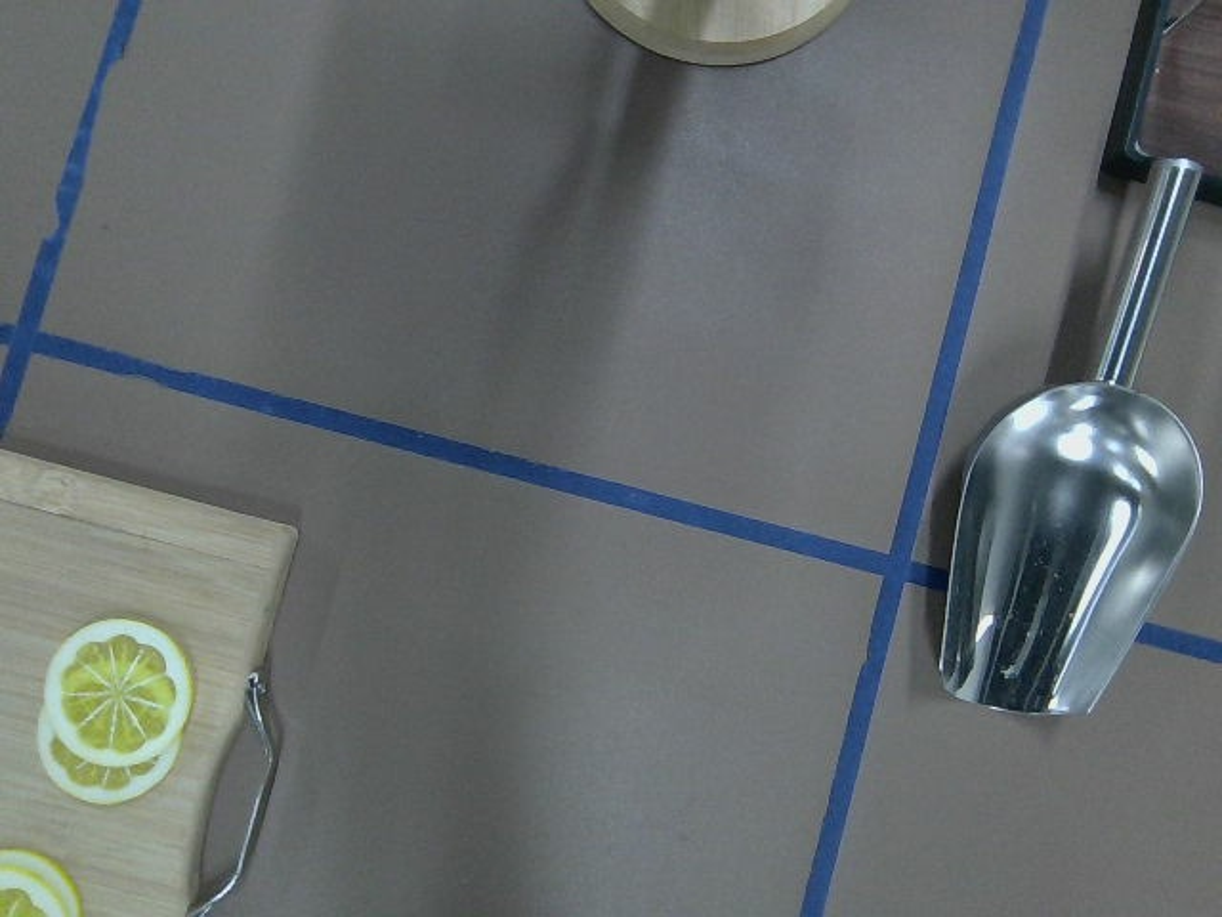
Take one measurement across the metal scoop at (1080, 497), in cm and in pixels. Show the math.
Actual size ≈ 19.8 cm
Endpoints: (1038, 712), (1132, 243)
Apparent size = √((1132 − 1038)² + (712 − 243)²) = 478 px
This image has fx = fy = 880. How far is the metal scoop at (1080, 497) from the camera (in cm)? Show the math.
Distance = focal length × actual size / apparent size = 880 × 19.8 / 478 = 36.5 cm
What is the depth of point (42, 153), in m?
0.391
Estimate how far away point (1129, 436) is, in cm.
35.3
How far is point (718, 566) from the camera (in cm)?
39.3
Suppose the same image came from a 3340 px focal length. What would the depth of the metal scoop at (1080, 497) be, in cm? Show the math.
Distance = focal length × actual size / apparent size = 3340 × 19.8 / 478 = 138.4 cm
